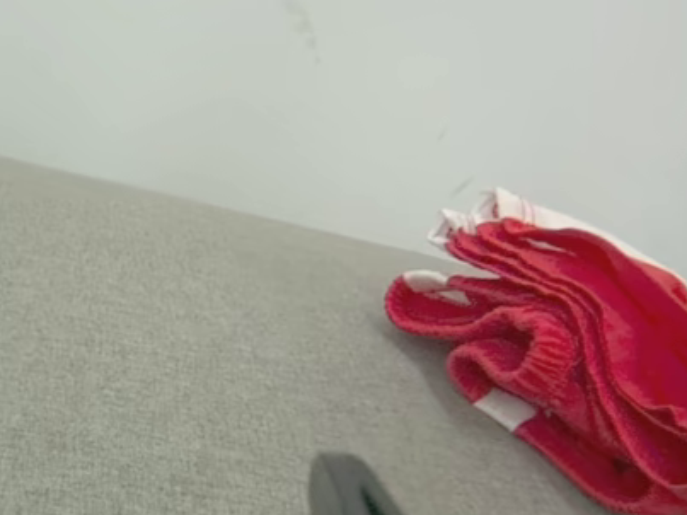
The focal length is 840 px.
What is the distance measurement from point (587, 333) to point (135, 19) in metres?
0.424

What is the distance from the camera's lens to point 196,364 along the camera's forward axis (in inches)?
11.57

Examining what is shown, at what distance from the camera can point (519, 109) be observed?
2.321 feet

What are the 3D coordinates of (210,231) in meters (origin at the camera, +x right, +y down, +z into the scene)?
(-0.066, -0.014, 0.424)

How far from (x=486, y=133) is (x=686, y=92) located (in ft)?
0.490

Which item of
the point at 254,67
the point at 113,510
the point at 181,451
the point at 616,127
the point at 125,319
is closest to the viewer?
the point at 113,510

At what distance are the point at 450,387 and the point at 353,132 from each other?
37.0 cm

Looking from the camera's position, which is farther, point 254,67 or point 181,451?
point 254,67

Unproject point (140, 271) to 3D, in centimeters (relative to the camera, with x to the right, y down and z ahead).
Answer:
(-8.3, 0.4, 34.3)

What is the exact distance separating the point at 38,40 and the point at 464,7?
0.302 meters

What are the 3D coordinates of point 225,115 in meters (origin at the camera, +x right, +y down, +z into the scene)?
(-0.089, -0.107, 0.652)

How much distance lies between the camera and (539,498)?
0.975 feet

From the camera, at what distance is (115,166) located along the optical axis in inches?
25.41

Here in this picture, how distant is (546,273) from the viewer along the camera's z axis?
32.6 centimetres

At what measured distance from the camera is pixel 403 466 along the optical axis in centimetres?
28.4

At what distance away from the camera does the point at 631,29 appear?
2.306ft

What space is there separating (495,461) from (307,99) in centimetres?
41.1

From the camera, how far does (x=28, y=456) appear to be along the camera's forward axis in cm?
22.0

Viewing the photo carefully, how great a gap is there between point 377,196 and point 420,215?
0.127ft

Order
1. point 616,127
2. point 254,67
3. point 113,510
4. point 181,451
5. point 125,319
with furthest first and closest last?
point 616,127
point 254,67
point 125,319
point 181,451
point 113,510

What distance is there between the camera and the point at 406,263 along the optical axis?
0.478 metres

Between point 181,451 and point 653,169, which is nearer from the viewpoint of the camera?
point 181,451

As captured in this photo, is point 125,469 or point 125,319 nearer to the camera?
point 125,469
